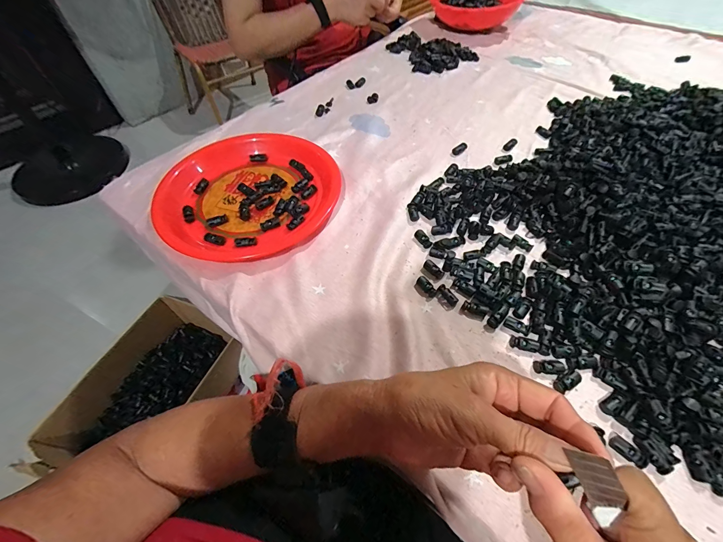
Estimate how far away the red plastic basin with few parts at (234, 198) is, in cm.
48.1
